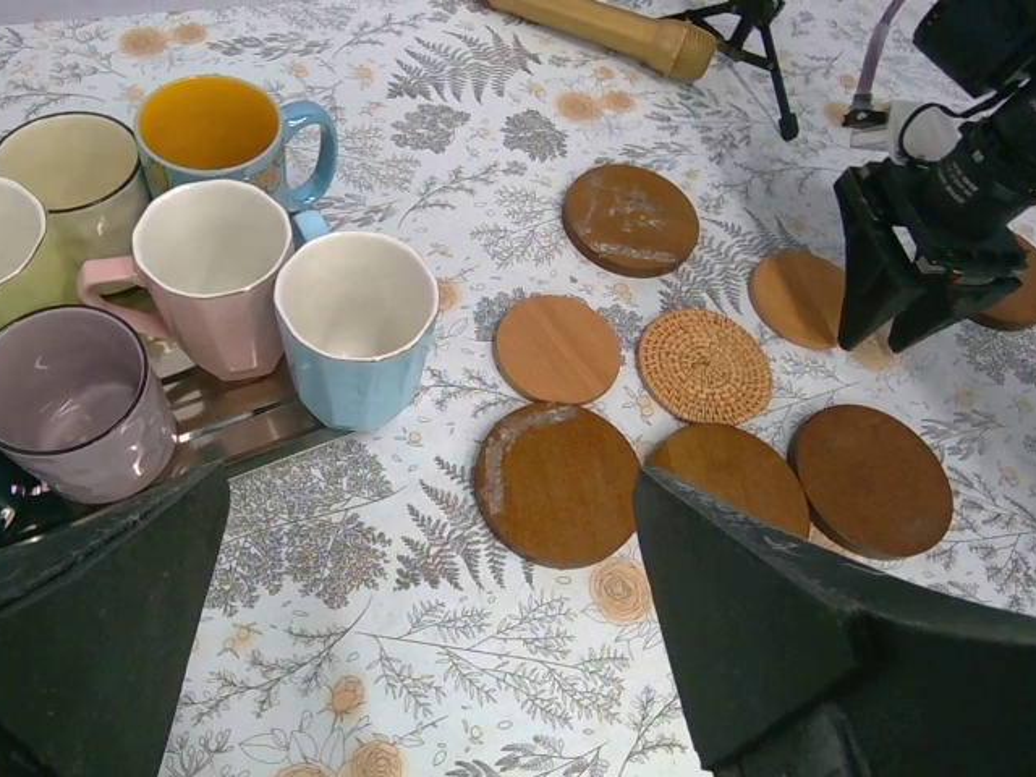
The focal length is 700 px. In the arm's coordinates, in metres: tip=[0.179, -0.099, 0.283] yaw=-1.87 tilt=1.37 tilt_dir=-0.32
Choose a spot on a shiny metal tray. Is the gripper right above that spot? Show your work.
Shiny metal tray: at (246, 424)
Going straight down, the gripper lands at: (384, 661)
Offset right in the picture ≈ -0.093 m
Offset up in the picture ≈ 0.140 m
Picture right, in the arm's axes = (cos(yaw), sin(yaw)) = (cos(-1.87), sin(-1.87)) = (-0.295, -0.956)
Picture up, in the arm's axes = (-sin(yaw), cos(yaw)) = (0.956, -0.295)
Move = offset right × picture right + offset up × picture up = -0.093 × (-0.295, -0.956) + 0.140 × (0.956, -0.295) = (0.161, 0.048) m
Goal = tip + move = (0.179, -0.099) + (0.161, 0.048) = (0.340, -0.051) m
Distance to move = √(0.161² + 0.048²) = 0.168 m
Lined up (within 0.02 m)? 0.168 ≥ 0.02, so no
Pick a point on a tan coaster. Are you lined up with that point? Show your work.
Tan coaster: at (700, 356)
Going straight down, the gripper lands at: (384, 661)
Offset right in the picture ≈ 0.219 m
Offset up in the picture ≈ 0.210 m
Picture right, in the arm's axes = (cos(yaw), sin(yaw)) = (cos(-1.87), sin(-1.87)) = (-0.295, -0.956)
Picture up, in the arm's axes = (-sin(yaw), cos(yaw)) = (0.956, -0.295)
Move = offset right × picture right + offset up × picture up = 0.219 × (-0.295, -0.956) + 0.210 × (0.956, -0.295) = (0.136, -0.271) m
Goal = tip + move = (0.179, -0.099) + (0.136, -0.271) = (0.315, -0.370) m
Distance to move = √(0.136² + (-0.271)²) = 0.303 m
Lined up (within 0.02 m)? 0.303 ≥ 0.02, so no
